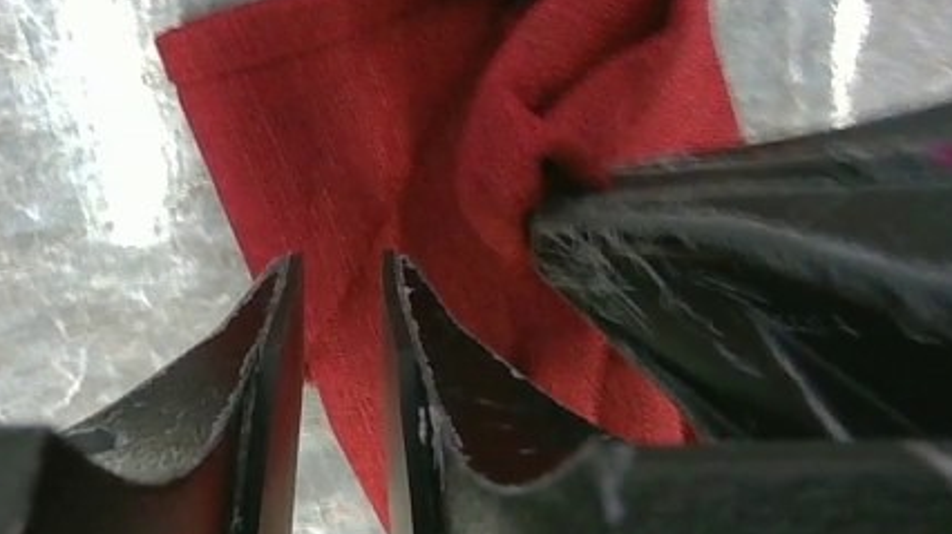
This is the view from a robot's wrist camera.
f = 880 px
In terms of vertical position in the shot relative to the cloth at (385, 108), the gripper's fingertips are further down.
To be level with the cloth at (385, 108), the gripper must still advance 33 mm.
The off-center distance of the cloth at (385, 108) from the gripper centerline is 8 mm right.
